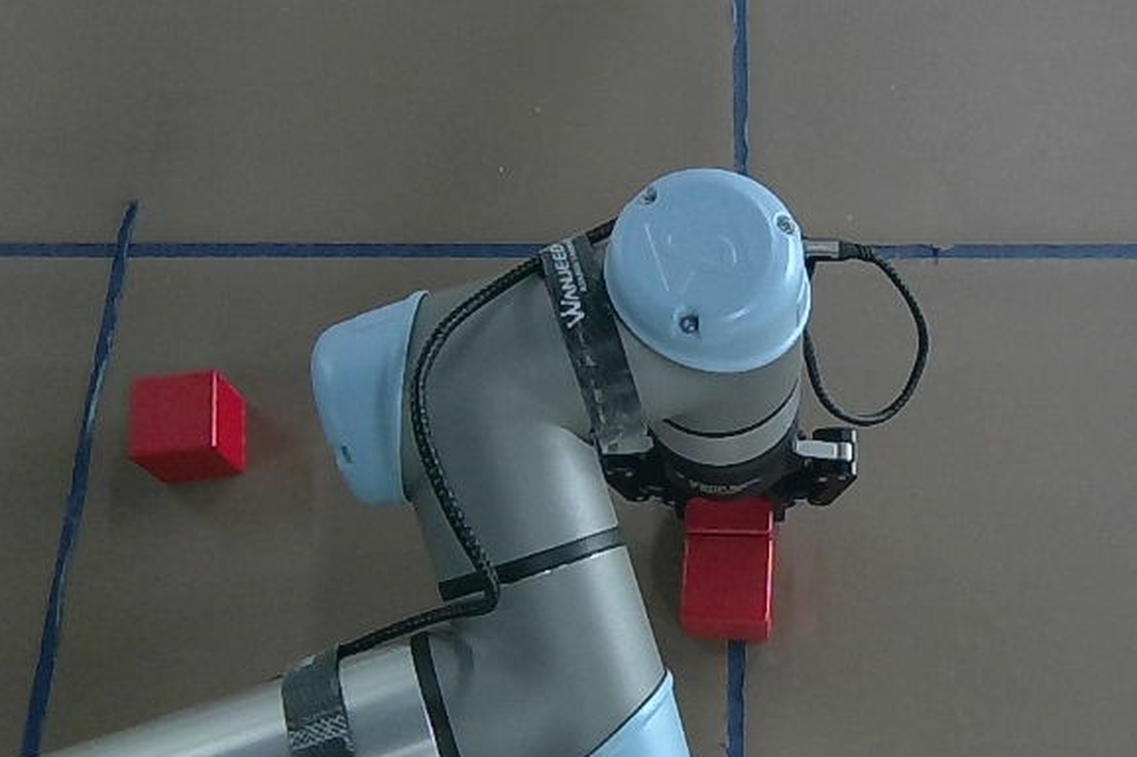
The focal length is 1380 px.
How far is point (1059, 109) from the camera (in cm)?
93.9
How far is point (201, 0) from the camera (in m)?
0.965
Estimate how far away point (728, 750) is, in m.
0.785
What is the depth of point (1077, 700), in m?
0.794
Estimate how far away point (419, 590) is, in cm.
81.7
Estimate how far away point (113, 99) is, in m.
0.931
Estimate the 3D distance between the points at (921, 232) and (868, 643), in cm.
27.4
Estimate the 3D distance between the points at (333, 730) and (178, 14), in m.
0.661
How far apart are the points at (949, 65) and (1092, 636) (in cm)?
40.2
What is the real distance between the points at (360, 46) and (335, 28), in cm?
2.4
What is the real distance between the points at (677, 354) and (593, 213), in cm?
40.4
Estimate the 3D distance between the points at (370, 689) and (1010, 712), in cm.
41.1
